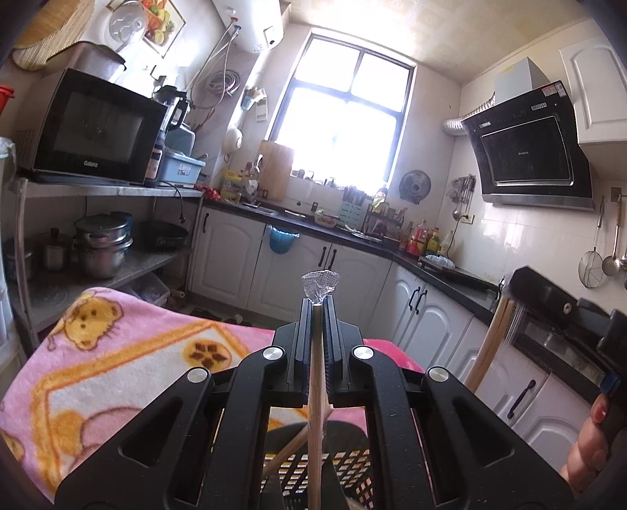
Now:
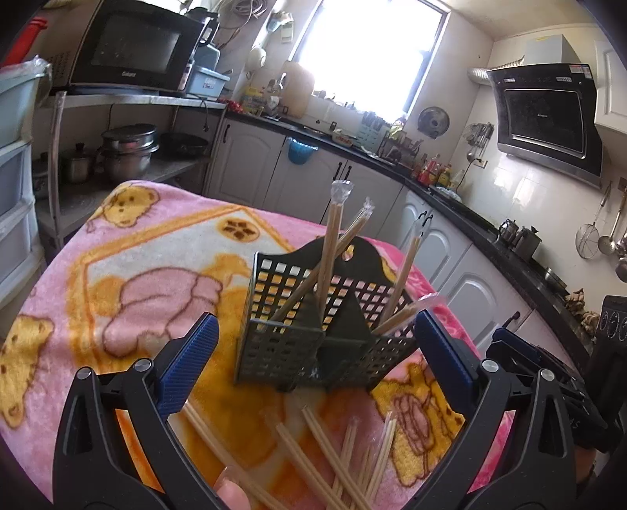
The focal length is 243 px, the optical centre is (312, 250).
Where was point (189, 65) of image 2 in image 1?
[159, 151]
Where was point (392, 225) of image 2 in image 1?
[385, 306]
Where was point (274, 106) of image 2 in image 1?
[252, 190]
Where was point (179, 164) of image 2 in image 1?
[158, 258]
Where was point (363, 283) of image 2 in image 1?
[343, 452]
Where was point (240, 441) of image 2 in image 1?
out of view
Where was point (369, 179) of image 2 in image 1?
[356, 260]
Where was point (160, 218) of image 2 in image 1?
[122, 340]
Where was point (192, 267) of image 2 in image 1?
hidden
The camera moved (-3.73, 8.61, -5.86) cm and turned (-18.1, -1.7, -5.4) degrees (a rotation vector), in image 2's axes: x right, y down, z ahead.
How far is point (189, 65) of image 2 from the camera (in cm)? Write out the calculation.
Match in image 1: (159, 151)
Lens distortion: too large to triangulate
Estimated depth: about 67.8 cm
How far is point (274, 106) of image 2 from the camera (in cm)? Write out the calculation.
Match in image 1: (252, 190)
Lens distortion: too large to triangulate
Estimated depth: about 153.7 cm
